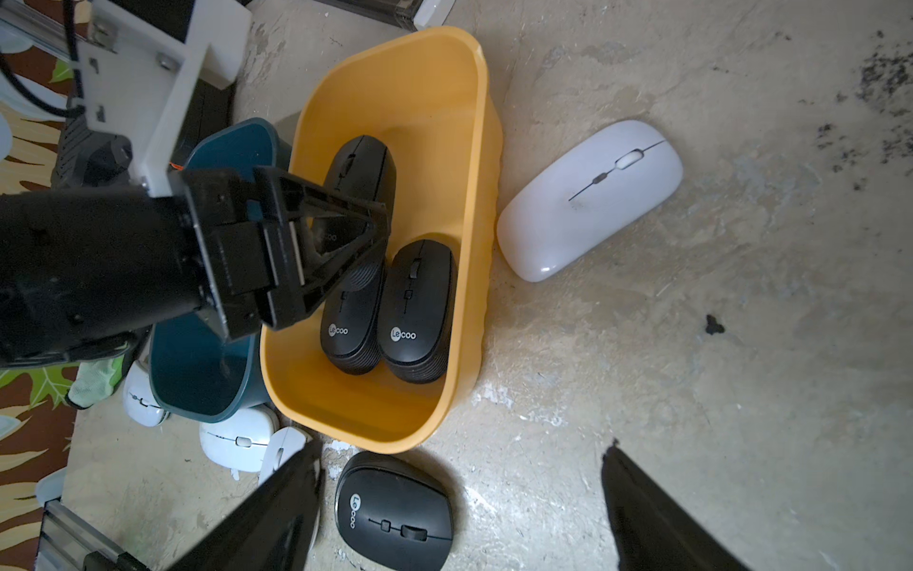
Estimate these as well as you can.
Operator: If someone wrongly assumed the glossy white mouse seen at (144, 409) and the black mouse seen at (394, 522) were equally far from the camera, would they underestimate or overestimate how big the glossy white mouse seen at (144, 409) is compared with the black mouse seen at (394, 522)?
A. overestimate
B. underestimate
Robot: B
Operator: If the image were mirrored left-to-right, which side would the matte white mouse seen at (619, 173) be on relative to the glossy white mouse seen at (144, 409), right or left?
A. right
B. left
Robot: B
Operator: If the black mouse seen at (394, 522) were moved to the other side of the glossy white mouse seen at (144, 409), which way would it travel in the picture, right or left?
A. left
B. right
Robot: A
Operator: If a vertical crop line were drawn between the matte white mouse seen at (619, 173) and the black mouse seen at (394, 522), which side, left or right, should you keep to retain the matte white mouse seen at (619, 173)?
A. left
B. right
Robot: B
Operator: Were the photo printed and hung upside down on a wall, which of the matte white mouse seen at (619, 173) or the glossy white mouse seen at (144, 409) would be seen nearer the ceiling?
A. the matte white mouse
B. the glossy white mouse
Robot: B
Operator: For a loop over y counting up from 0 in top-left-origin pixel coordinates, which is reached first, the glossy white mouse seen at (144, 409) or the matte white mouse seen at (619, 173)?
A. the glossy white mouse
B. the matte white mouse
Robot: B
